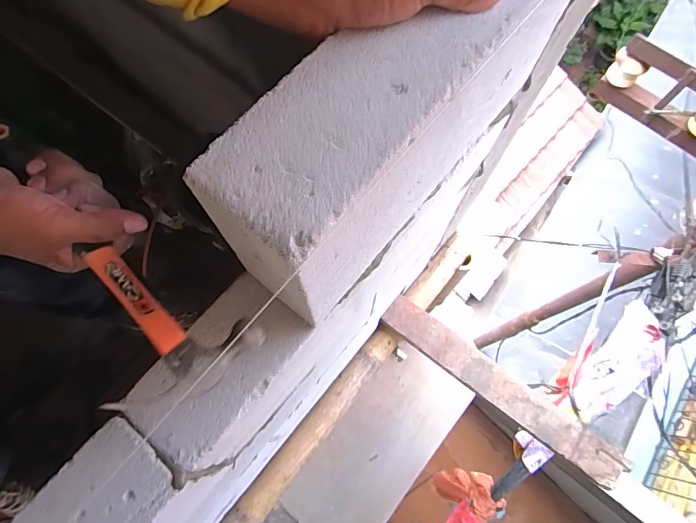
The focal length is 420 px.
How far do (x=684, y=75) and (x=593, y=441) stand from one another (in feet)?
3.64

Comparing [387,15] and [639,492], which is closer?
[387,15]

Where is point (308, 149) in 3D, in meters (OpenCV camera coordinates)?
(-0.026, -0.072, 0.269)

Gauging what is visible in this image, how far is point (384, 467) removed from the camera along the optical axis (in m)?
2.01

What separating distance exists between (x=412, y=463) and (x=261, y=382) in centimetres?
180.3

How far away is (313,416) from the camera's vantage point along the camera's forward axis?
3.708 ft

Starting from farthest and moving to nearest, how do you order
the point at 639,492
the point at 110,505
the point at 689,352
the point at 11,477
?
1. the point at 639,492
2. the point at 689,352
3. the point at 11,477
4. the point at 110,505

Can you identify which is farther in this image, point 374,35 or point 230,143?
point 374,35

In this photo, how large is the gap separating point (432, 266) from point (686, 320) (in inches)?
39.45

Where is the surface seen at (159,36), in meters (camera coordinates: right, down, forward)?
(-0.806, -0.962, 1.777)

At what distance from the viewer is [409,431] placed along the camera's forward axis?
79.38 inches

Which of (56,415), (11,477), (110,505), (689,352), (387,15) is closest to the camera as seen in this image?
(387,15)

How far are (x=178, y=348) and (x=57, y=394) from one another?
94.2 centimetres

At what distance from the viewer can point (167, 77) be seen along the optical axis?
201.9 cm

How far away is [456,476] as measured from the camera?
5.693 ft

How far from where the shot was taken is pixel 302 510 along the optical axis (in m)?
2.00

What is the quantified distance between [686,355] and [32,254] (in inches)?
91.39

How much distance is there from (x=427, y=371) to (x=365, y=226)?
1912 millimetres

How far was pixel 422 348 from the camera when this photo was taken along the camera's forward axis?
1.12 m

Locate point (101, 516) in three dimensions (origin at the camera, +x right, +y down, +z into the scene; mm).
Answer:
(-220, 227, 372)

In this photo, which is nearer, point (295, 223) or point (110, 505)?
point (295, 223)

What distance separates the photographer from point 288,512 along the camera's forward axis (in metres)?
2.01

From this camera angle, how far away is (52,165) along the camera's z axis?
13.21 inches
